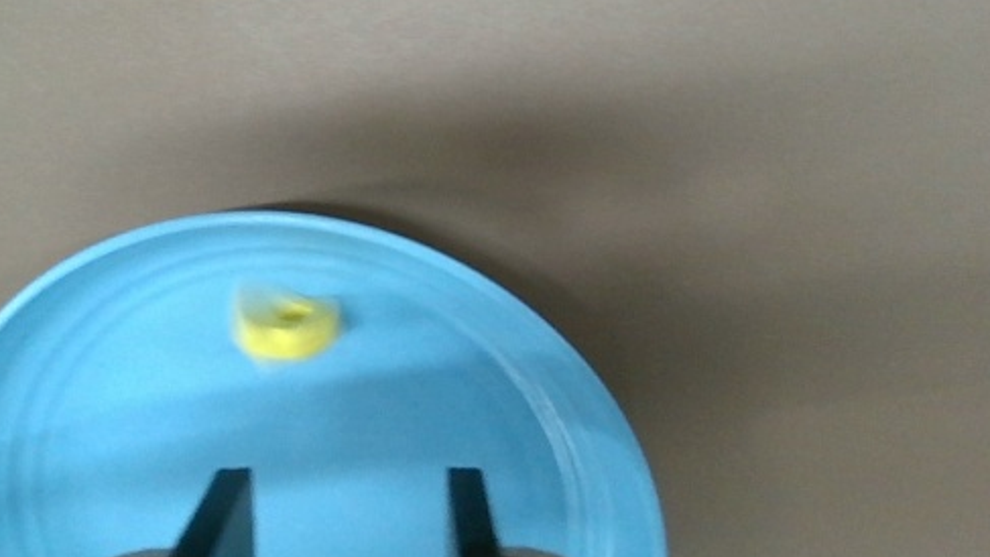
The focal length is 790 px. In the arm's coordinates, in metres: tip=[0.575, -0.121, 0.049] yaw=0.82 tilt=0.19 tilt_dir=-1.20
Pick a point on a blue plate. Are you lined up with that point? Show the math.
Blue plate: pixel (88, 409)
Spot straight below the gripper: (372, 399)
Gap right in the image ~ -0.079 m
Gap up in the image ~ -0.004 m
Image right, in the arm's axes = (cos(yaw), sin(yaw)) = (cos(0.82), sin(0.82)) = (0.682, 0.731)
Image up, in the arm's axes = (-sin(yaw), cos(yaw)) = (-0.731, 0.682)
Move = gap right * image right + gap up * image up = -0.079 * (0.682, 0.731) + (-0.004) * (-0.731, 0.682) = (-0.051, -0.060) m
New position = tip + move = (0.575, -0.121) + (-0.051, -0.060) = (0.524, -0.181) m
Distance to move = sqrt((-0.051)**2 + (-0.060)**2) = 0.079 m
Lined up (within 0.02 m)? 0.079 >= 0.02, so no
